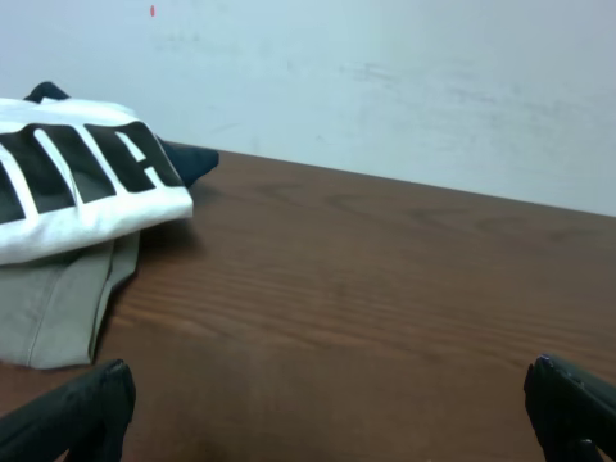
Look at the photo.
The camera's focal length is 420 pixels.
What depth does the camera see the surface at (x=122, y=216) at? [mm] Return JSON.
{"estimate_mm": 296}
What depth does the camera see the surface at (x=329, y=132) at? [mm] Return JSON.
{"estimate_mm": 590}
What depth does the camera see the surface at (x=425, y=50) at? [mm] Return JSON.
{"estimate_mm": 530}
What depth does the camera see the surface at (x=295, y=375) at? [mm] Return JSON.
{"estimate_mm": 296}
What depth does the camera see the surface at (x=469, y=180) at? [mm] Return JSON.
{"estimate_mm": 616}
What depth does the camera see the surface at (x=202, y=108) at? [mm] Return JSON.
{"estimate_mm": 583}
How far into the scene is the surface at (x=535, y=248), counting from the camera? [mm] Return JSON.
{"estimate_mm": 508}
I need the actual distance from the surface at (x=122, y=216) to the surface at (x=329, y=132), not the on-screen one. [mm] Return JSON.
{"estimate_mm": 358}
